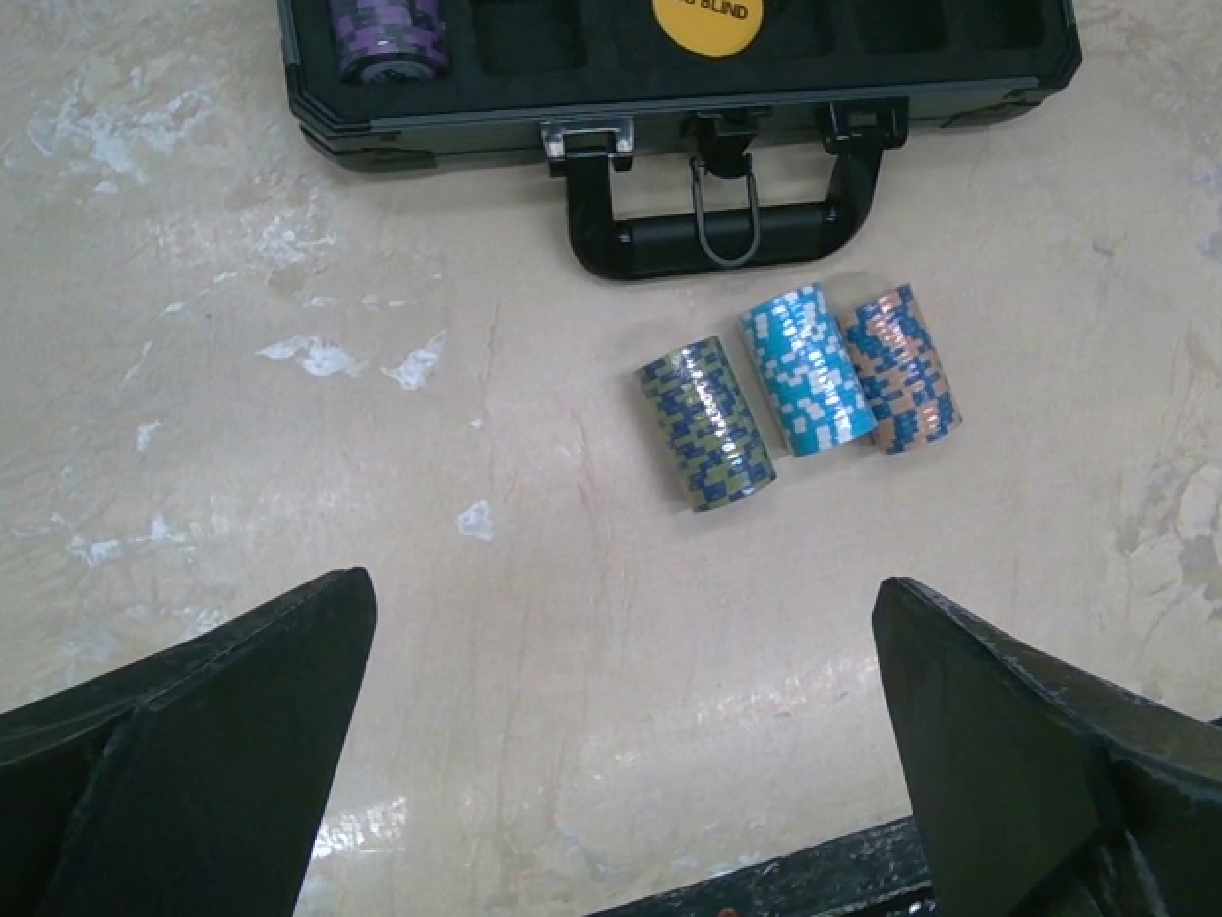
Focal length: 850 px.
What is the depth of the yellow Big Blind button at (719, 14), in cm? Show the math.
Real span ~ 4.6 cm
Edge pixels: (656, 14), (762, 14)
Span in pixels = 762 - 656 = 106 px
Depth = focal length * real span / span in pixels = 850 * 4.6 / 106 = 36.9 cm
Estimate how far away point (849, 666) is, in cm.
40.1
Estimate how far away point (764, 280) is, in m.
0.395
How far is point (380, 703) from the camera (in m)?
0.353
